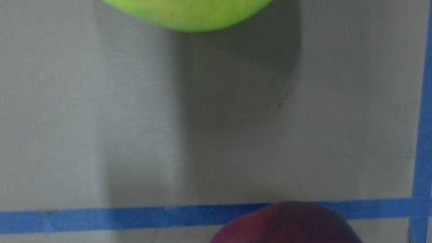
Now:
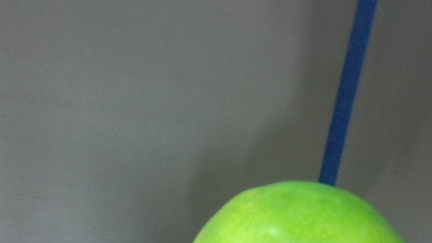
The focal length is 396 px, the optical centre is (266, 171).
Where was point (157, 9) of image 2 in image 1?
out of view
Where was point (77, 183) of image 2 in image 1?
out of view
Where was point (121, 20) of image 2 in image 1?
out of view
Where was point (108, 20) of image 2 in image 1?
out of view
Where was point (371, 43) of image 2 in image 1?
out of view
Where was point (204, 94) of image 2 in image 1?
out of view
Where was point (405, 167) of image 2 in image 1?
out of view
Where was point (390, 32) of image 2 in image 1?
out of view
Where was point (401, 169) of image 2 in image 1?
out of view
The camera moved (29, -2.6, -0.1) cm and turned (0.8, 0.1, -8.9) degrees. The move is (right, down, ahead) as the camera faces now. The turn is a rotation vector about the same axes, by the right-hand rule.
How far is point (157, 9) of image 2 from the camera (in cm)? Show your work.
Match in image 1: out of view, so can't triangulate
Depth by eye: about 18.4 cm
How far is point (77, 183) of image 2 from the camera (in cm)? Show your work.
Match in image 1: out of view, so can't triangulate
Depth by eye: about 20.1 cm
